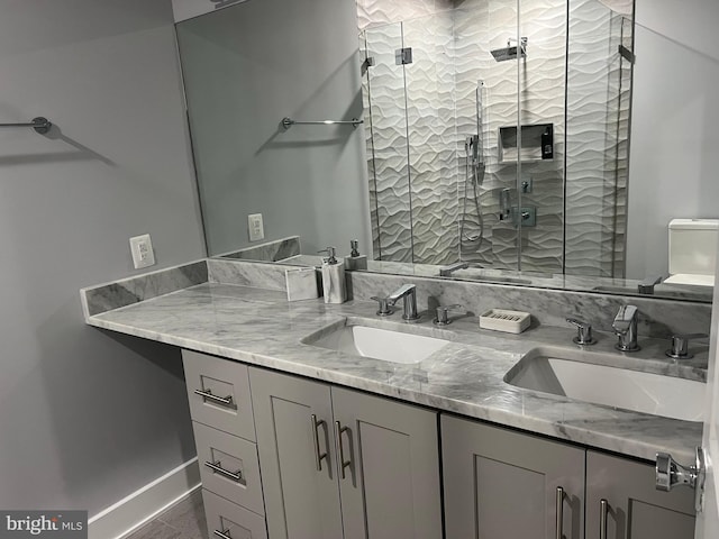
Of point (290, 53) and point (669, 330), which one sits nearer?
point (669, 330)

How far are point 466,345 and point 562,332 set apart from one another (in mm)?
260

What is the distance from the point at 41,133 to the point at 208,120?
24.7 inches

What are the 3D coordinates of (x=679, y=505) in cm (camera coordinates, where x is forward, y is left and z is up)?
(93, -53, -39)

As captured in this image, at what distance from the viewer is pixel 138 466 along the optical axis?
7.15 feet

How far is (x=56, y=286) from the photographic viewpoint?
6.17ft

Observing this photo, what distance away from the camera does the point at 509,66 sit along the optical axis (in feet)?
4.99

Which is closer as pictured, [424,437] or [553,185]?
[424,437]

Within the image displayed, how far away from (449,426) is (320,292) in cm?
95

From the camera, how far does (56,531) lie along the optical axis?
1930mm

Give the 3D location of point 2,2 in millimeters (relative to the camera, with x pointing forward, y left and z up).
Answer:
(1697, 1079, 807)

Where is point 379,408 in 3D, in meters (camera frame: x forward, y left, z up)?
(1.27, -0.04, -0.31)

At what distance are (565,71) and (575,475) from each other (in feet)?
3.25

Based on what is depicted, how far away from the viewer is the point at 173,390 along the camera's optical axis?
229cm

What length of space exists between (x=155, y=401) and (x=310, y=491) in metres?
1.01

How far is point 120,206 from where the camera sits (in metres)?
2.04

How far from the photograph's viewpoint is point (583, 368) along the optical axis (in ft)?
4.40

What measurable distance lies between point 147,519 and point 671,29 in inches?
92.5

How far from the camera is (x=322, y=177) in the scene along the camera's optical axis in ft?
6.66

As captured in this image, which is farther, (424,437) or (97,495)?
(97,495)

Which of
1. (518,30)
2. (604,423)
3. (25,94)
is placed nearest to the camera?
(604,423)

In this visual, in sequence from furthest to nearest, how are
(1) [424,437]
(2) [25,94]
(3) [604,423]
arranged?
(2) [25,94] > (1) [424,437] > (3) [604,423]

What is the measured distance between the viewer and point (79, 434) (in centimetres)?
198
